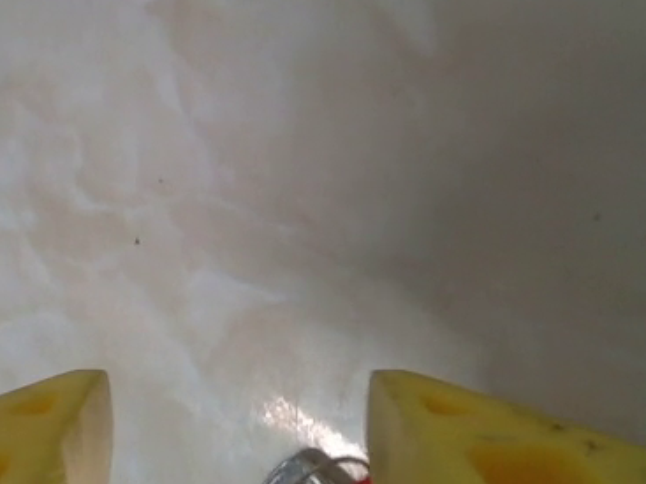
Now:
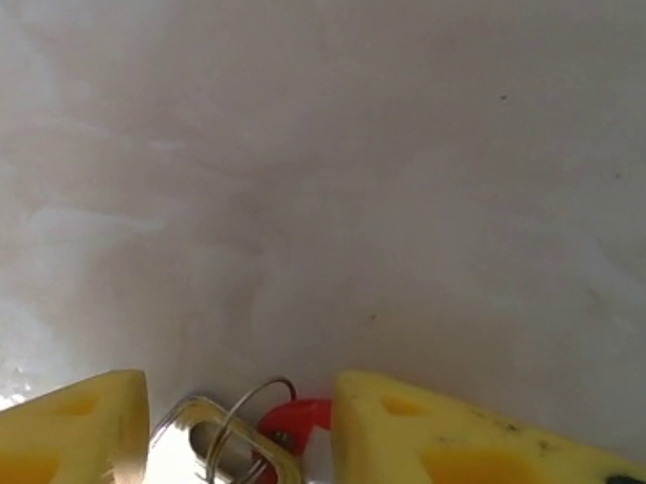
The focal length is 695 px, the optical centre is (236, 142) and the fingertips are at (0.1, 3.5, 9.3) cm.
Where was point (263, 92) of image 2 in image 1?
[364, 185]
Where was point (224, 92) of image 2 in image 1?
[333, 183]
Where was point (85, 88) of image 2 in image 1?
[232, 174]
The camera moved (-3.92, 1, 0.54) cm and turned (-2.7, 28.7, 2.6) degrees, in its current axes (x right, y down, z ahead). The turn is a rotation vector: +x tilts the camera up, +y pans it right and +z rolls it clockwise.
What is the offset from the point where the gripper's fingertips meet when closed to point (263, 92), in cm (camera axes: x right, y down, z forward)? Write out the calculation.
Match in image 1: (364, 185)
Lens distortion: small
Corrected for the turn = (364, 185) rotated by (2.7, -28.7, -2.6) degrees = (8, 155)
Shift in x = 8 - 263 = -255 px
Pixels from centre = 8 - 236 = -228 px
Depth = (focal length × move right - pixels from centre × move ahead) / shift = (695 × (-3.92) - (-228) × 0.54) / (-255) = (-2724.4 - (-123.12)) / (-255) = -2601.28 / (-255) = 10.2 cm
Right of the camera = (x - centre x) × depth / focal length = (263 - 236) × 10.2 / 695 = 0.4 cm
Down from the camera = (y - centre y) × depth / focal length = (92 - 142) × 10.2 / 695 = -0.7 cm
Offset = (right, down, depth) - fingertips = (0.4, -0.7, 10.2) - (0.1, 3.5, 9.3) = (0.3, -4.2, 0.9) cm
Between the fingers? no
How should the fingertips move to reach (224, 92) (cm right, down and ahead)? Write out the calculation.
Match in image 1: (333, 183)
Lens distortion: small
Corrected for the turn = (333, 183) rotated by (2.7, -28.7, -2.6) degrees = (-26, 155)
Shift in x = -26 - 224 = -250 px
Pixels from centre = -26 - 236 = -262 px
Depth = (focal length × move right - pixels from centre × move ahead) / shift = (695 × (-3.92) - (-262) × 0.54) / (-250) = (-2724.4 - (-141.48)) / (-250) = -2582.92 / (-250) = 10.3 cm
Right of the camera = (x - centre x) × depth / focal length = (224 - 236) × 10.3 / 695 = -0.2 cm
Down from the camera = (y - centre y) × depth / focal length = (92 - 142) × 10.3 / 695 = -0.7 cm
Offset = (right, down, depth) - fingertips = (-0.2, -0.7, 10.3) - (0.1, 3.5, 9.3) = (-0.3, -4.2, 1.0) cm
Between the fingers? no
